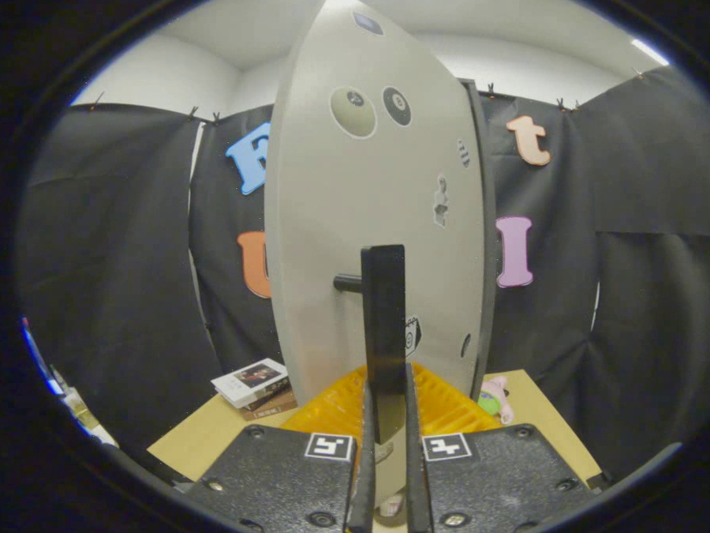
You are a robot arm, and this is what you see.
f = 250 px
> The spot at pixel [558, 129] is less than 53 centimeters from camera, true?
yes
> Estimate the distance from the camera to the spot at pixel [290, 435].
6.4 centimeters, roughly.
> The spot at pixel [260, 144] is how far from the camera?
Depth: 38.4 centimeters.
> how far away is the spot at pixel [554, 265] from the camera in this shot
About 30.6 centimeters from the camera.
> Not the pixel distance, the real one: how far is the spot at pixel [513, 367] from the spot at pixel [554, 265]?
21.5 centimeters or so.
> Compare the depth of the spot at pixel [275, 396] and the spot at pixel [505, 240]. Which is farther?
The spot at pixel [505, 240] is the more distant one.
